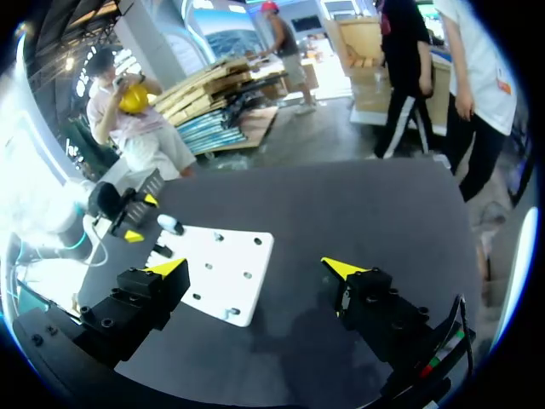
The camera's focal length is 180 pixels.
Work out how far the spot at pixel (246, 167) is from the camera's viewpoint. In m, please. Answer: 1.75
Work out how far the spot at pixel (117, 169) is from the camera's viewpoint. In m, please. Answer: 1.38
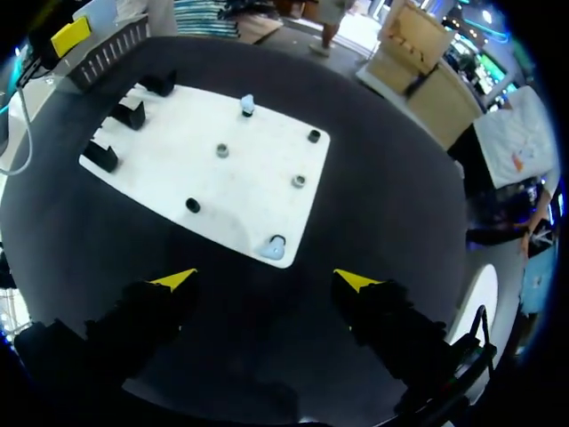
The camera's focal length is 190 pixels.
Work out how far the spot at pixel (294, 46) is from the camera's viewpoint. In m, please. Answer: 1.35
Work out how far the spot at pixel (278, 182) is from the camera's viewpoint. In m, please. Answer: 0.18
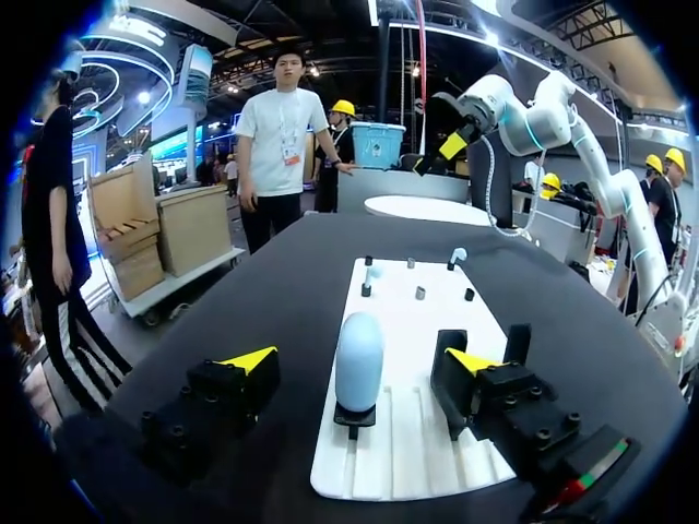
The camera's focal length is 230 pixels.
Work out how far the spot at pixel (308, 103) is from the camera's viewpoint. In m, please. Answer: 0.95
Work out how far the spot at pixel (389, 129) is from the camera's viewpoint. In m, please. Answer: 1.28
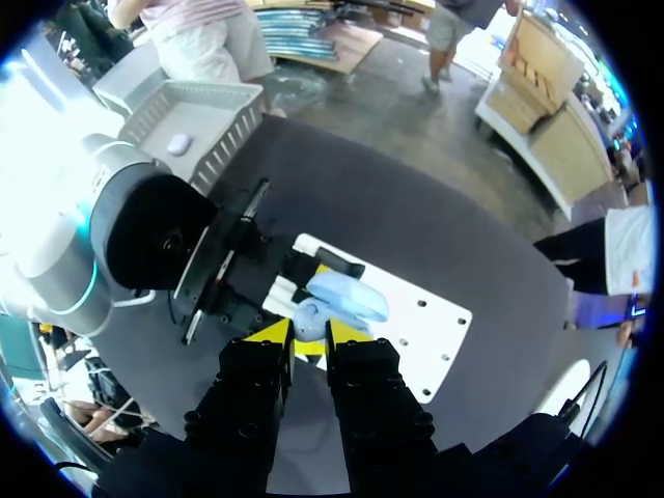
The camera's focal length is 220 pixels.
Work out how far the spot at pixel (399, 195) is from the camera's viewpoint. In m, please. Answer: 0.32
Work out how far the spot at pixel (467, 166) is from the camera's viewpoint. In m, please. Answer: 1.07
